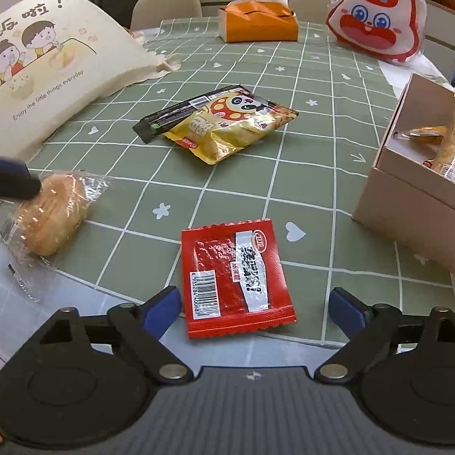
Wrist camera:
Carrying the orange box near (261, 19) to the cardboard box near (407, 203) means a horizontal move to the right in the frame.
Along the image's vertical axis, the red sachet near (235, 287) is displaced from the cardboard box near (407, 203) in this direction: down.
To place the cardboard box near (407, 203) at the yellow panda bag near (237, 117), the robot would have to move it horizontally to the left in the image.
In this shot, the vertical image direction of the orange box near (261, 19) with respect to the bun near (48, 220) is up.
To place the bun at the red sachet, the robot would have to move it horizontally to the right in the image.
The yellow panda bag near (237, 117) is the target; the vertical direction the bun needs to travel in the image is up.
With the red sachet as reference, camera depth of the yellow panda bag near (237, 117): farther.
